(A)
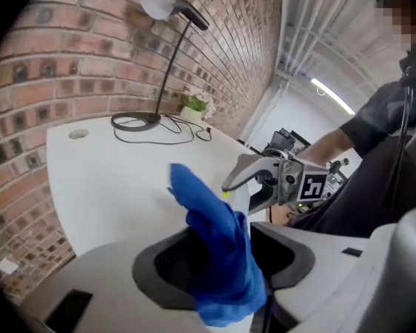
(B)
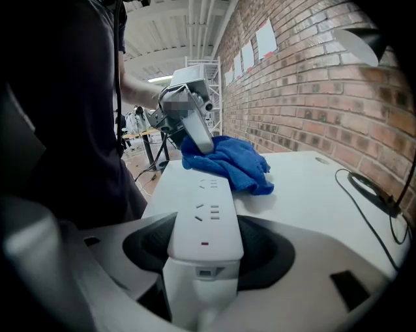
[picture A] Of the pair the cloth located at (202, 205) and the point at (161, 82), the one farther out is the point at (161, 82).
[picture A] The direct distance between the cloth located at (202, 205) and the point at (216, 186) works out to 199 mm.
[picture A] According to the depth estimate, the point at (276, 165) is 176 mm from the camera.
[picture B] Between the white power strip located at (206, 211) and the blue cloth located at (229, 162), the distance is 79 mm.
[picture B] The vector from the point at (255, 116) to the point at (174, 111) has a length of 821 mm.
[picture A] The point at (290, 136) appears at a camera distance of 2210 mm.
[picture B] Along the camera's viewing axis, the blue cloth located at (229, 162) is 144 mm out.
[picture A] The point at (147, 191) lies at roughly 189 mm from the camera.
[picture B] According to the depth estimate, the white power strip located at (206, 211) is 93 mm from the camera.
